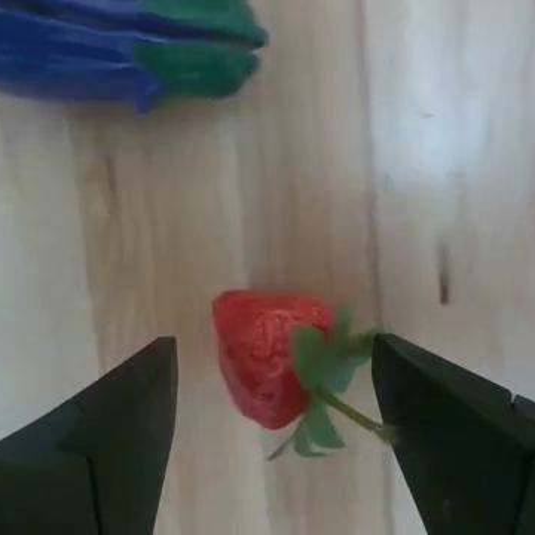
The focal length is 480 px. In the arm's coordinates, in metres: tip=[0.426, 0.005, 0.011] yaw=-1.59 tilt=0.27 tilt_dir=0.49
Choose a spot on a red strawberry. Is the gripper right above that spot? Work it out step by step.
Red strawberry: at (272, 357)
Where the gripper would land: (279, 351)
Error right in the picture ≈ -0.001 m
Error up in the picture ≈ 0.000 m
Picture right, in the arm's axes = (cos(yaw), sin(yaw)) = (cos(-1.59), sin(-1.59)) = (-0.019, -1.000)
Picture up, in the arm's axes = (-sin(yaw), cos(yaw)) = (1.000, -0.019)
Move = error right × picture right + error up × picture up = -0.001 × (-0.019, -1.000) + 0.000 × (1.000, -0.019) = (0.000, 0.001) m
Target = tip + move = (0.426, 0.005) + (0.000, 0.001) = (0.426, 0.006) m
Distance to move = √(0.000² + 0.001²) = 0.001 m
Lined up (within 0.02 m)? 0.001 < 0.02, so yes
